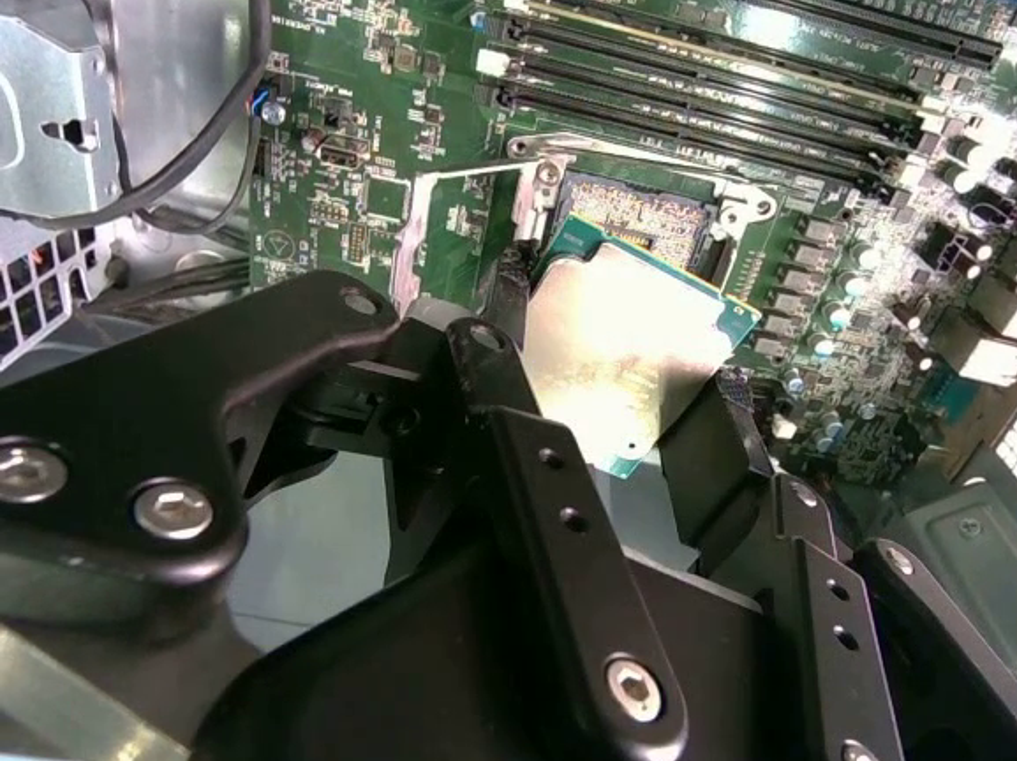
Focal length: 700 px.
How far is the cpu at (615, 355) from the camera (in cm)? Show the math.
Real size ≈ 4.0 cm
Opposite edges: (527, 309), (693, 396)
Size in the image = sqrt((693 - 527)^2 + (396 - 309)^2) = 187 px
Distance = focal length * real size / size in the image = 700 * 4.0 / 187 = 15.0 cm
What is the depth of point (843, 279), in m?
0.28
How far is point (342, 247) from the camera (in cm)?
27.4
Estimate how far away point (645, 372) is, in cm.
14.7
